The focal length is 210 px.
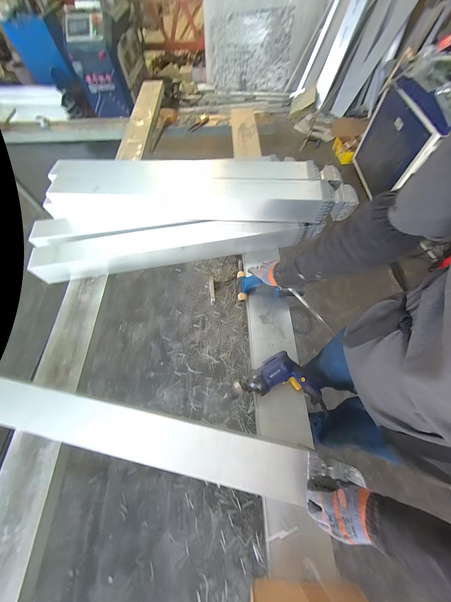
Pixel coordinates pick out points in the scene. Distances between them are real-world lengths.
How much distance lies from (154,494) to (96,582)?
349 millimetres

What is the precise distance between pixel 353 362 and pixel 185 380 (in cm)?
100.0

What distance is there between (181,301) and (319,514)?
1.26 meters

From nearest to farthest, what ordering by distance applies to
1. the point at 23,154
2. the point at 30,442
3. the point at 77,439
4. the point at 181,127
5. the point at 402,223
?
1. the point at 402,223
2. the point at 77,439
3. the point at 30,442
4. the point at 181,127
5. the point at 23,154

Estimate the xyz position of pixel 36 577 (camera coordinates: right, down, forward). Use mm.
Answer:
(-775, 1131, 872)

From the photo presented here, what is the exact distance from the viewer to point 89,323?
773 mm

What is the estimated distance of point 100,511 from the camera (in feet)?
3.35

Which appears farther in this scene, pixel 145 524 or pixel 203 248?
pixel 145 524

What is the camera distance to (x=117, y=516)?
40.09 inches

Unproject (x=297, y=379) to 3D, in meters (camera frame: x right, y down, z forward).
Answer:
(0.211, 0.230, 0.627)

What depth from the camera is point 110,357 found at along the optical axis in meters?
1.37

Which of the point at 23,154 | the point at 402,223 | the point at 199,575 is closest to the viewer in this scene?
the point at 402,223

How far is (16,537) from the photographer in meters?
0.52

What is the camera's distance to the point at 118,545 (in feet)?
3.16

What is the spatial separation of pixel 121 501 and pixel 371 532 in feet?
3.93

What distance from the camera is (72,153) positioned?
1608mm

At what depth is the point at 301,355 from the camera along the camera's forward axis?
4.211ft

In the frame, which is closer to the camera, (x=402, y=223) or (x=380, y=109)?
(x=402, y=223)

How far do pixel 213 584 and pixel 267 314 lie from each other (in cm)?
117.2

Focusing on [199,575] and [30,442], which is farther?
[199,575]

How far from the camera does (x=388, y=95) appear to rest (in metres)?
1.54

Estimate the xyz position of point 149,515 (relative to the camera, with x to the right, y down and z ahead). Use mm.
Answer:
(-359, 1017, 1010)

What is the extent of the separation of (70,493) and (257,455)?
45.28 inches
